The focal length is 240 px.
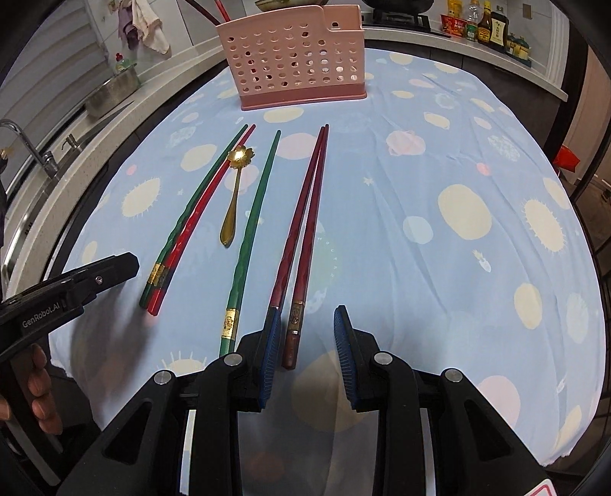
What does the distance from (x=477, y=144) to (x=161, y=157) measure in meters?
0.407

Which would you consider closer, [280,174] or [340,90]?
[280,174]

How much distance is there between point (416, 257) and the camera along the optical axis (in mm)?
145

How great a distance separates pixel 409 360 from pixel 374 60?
54.8 cm

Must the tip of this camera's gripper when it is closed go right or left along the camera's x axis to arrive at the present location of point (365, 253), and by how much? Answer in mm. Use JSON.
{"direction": "right", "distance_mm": 38}

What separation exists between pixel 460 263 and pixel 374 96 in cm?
26.3

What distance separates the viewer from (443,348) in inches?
4.49

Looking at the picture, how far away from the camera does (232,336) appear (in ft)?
0.443

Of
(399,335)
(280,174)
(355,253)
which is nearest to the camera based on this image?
(399,335)

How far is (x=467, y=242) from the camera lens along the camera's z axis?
0.473 feet

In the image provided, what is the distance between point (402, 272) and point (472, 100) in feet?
1.210

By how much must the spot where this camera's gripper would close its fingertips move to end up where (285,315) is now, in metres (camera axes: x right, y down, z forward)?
(-0.014, -0.001, 0.011)

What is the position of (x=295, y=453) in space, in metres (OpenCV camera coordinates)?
(-0.006, 0.109, 0.097)

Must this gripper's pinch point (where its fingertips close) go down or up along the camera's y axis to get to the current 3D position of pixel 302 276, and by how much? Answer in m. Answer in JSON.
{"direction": "up", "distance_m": 0.024}

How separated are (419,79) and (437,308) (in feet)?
1.354

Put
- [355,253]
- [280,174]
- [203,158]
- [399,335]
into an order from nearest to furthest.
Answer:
[399,335] → [355,253] → [280,174] → [203,158]

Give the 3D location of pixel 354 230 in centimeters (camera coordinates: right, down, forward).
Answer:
(3.3, -1.8, 16.3)

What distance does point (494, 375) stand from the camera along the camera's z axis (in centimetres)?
9.7

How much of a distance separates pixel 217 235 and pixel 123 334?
0.121 meters

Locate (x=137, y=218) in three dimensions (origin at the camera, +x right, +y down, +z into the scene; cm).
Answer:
(-18.8, -4.2, 21.2)

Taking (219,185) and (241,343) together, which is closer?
(241,343)

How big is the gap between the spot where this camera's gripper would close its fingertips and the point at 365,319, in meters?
0.033

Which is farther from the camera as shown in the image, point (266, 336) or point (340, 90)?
point (340, 90)

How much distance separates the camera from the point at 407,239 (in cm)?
15.3

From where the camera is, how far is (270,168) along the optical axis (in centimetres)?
20.9

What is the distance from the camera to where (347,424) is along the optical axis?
0.103 m

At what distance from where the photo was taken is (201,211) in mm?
195
